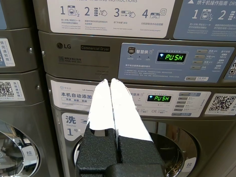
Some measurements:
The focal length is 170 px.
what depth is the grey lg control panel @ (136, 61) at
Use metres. I'd estimate 0.430 metres.
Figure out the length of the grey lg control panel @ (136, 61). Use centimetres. It comes to about 28.3 centimetres.
